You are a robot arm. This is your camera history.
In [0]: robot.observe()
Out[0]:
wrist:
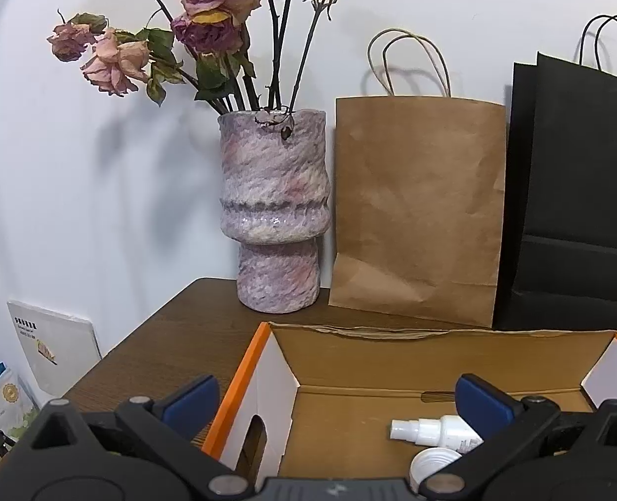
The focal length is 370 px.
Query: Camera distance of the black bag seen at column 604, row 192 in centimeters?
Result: Close to 30.5 cm.
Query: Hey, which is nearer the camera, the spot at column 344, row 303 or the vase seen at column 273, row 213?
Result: That would be the vase seen at column 273, row 213.
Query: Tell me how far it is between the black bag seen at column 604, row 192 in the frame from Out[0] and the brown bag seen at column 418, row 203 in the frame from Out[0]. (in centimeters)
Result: It's about 22.2 cm.
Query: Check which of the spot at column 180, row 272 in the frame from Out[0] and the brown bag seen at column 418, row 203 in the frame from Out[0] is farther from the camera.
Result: The spot at column 180, row 272 in the frame from Out[0] sits farther back.
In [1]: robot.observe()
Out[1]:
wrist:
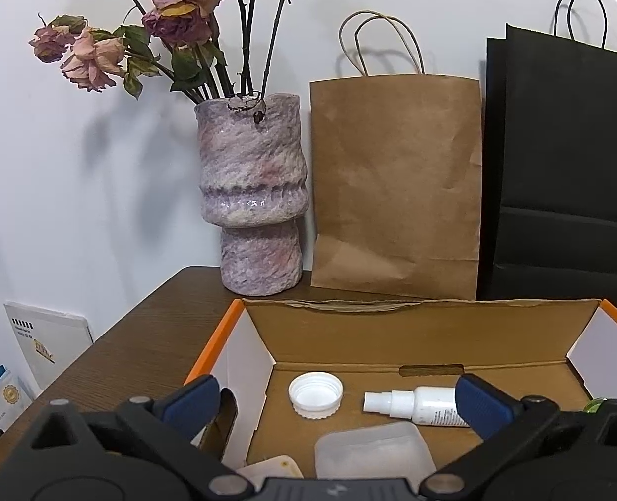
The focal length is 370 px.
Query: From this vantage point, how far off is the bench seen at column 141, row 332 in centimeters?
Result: Close to 39.0 cm.
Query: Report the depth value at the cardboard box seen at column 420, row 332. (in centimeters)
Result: About 29.3 cm from the camera.
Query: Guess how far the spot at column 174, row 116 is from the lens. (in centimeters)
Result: Roughly 52.9 cm from the viewpoint.
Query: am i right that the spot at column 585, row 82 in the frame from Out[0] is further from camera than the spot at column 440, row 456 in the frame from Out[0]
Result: yes
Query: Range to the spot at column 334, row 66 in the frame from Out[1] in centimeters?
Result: 44.9 cm from the camera.
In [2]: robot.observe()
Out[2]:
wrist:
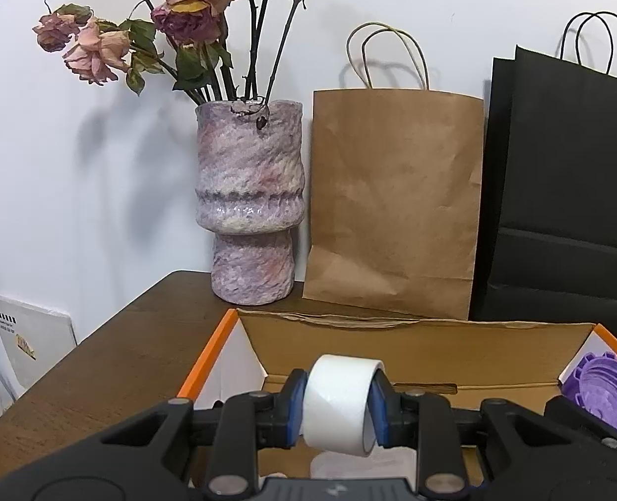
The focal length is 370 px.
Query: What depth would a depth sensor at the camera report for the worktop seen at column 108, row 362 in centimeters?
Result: It's about 32.5 cm away.
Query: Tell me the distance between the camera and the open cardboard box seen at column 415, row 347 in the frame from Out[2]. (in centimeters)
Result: The depth is 28.7 cm.
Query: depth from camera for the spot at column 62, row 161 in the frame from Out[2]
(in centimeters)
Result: That's 59.3 cm.
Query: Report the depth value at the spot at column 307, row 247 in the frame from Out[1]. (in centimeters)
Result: Somewhere near 51.8 cm.
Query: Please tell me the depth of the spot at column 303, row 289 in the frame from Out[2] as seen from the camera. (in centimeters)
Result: It's about 47.5 cm away.
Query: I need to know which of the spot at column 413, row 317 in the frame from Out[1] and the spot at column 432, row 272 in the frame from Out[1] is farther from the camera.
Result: The farther one is the spot at column 432, row 272 in the frame from Out[1].
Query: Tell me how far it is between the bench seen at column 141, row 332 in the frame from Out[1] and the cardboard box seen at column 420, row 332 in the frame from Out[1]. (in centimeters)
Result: Straight line: 30.4 cm.
